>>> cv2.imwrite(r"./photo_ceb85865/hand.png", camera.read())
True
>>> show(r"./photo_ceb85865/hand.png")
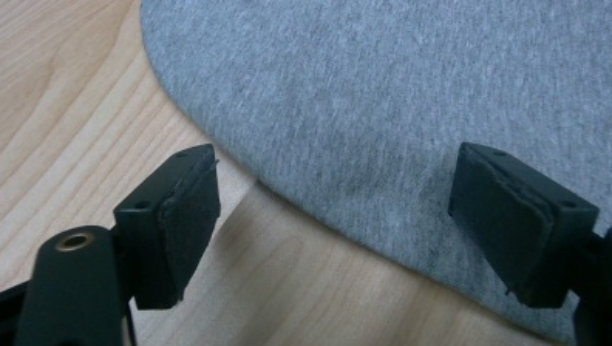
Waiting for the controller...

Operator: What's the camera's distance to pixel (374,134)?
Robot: 4 in
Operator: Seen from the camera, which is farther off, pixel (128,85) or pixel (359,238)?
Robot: pixel (128,85)
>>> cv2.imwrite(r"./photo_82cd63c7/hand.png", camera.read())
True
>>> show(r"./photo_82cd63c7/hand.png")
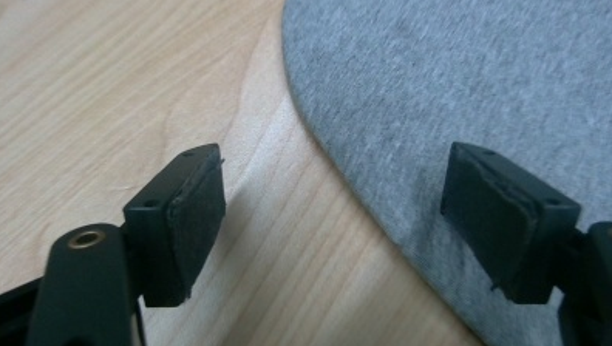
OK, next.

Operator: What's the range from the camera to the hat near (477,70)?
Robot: 5 in
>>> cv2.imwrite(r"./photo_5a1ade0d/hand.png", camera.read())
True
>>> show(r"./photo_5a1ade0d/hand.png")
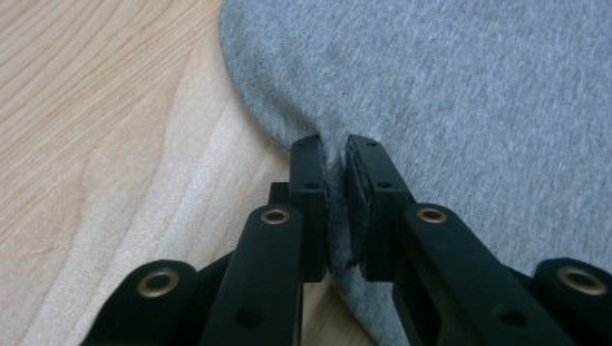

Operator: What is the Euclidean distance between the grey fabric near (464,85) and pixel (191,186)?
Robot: 4 in
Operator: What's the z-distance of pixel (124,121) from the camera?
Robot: 5 in
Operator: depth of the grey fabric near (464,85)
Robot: 4 in
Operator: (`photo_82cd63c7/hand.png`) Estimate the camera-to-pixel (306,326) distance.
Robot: 4 in
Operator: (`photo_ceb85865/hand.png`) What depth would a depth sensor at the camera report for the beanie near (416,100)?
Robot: 4 in
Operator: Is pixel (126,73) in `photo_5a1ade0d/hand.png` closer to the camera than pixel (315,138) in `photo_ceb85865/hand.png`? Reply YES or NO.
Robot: NO
